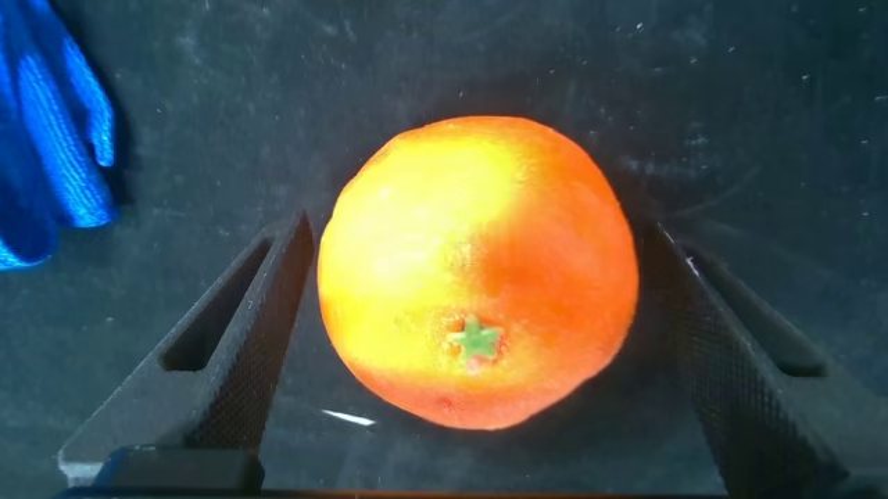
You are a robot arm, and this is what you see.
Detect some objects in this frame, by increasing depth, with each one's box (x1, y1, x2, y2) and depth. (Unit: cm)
1. orange fruit: [318, 116, 638, 430], 8.1 cm
2. blue knitted glove: [0, 0, 115, 270], 11.2 cm

